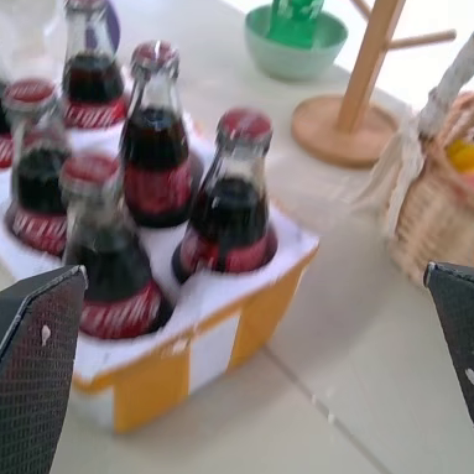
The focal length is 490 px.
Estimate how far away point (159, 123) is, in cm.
30.1
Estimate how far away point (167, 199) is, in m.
0.33
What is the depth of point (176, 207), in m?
0.33
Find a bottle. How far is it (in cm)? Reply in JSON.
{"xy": [125, 306], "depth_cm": 24.5}
